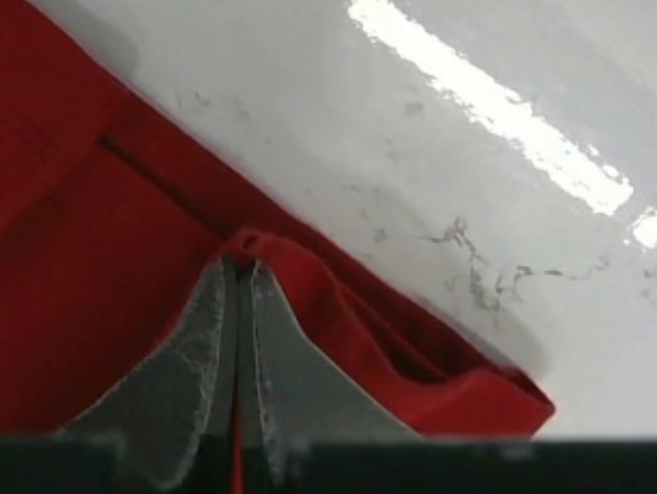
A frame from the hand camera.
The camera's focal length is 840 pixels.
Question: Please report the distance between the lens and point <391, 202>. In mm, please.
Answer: 187 mm

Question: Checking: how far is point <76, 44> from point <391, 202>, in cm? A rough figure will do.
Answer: 8 cm

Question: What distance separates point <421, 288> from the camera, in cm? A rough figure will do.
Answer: 20 cm

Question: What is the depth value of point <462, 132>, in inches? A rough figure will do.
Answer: 7 in

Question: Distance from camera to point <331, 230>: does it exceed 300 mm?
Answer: No

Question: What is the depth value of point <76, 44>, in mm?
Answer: 162 mm

